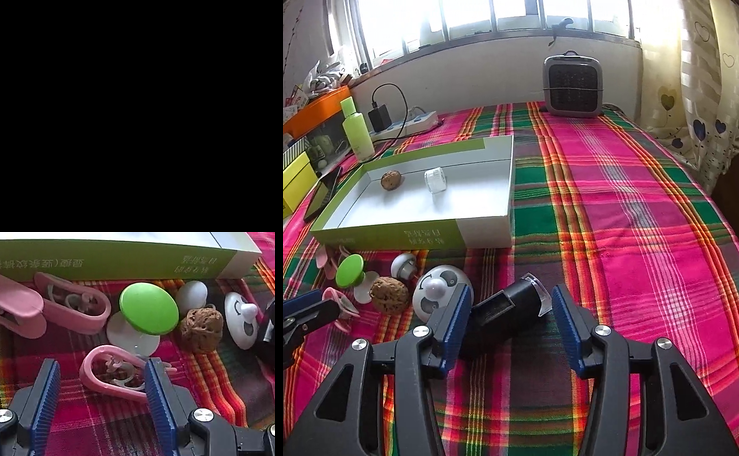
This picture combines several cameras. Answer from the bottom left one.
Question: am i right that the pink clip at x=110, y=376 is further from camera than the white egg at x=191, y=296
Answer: No.

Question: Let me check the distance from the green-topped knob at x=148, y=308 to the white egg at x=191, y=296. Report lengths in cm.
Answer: Roughly 4.4 cm.

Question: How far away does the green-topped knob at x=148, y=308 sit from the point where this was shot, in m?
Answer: Roughly 0.135 m.

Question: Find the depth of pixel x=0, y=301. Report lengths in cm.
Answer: Roughly 11.4 cm.

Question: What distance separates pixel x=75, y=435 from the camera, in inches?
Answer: Roughly 4.7 in.

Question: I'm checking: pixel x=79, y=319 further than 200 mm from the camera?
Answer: No.

